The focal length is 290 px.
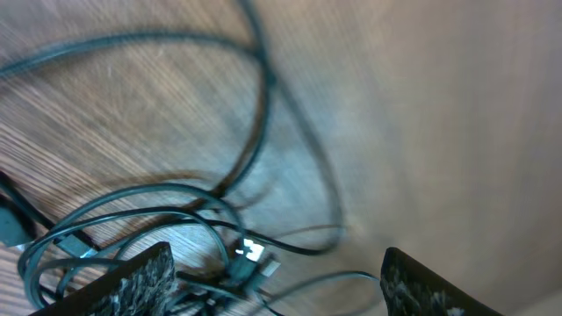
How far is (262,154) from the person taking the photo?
14.8 centimetres

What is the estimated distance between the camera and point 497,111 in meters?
0.181

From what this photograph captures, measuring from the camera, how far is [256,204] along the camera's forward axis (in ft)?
0.550

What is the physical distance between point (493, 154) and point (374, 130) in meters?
0.116

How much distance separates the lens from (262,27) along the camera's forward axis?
0.363ft

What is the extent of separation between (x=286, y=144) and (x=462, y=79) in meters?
0.104

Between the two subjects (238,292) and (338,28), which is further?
(238,292)

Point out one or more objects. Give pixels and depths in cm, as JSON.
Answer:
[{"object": "small plug", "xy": [250, 254], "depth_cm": 19.3}]

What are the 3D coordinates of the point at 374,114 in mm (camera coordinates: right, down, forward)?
(50, -24, 153)

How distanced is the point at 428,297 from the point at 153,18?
11.9cm

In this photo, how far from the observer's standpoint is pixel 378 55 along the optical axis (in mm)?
133

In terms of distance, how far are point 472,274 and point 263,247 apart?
1.013 ft

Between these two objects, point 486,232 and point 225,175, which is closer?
point 225,175

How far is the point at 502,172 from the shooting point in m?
0.228

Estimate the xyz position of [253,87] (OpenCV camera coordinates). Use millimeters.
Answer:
(-12, -31, 124)

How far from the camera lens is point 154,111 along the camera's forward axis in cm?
11.8

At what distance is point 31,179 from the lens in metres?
0.120

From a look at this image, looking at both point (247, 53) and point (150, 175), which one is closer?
point (247, 53)
